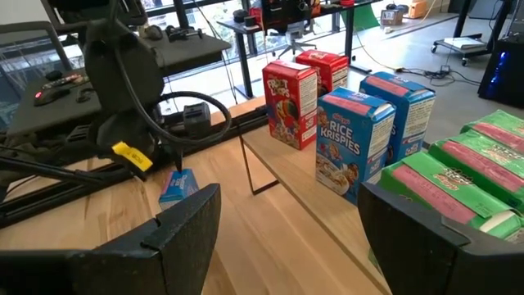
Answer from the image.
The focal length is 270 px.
<question>To set a sponge in the opposite half of the image from the blue cereal box at [355, 114], should the robot put it in the left or right half?</question>
<answer>Left</answer>
<question>Pulling the blue cereal box at [355, 114] to centre it in the picture: is the leading edge its right or left side?</question>
<answer>Left</answer>
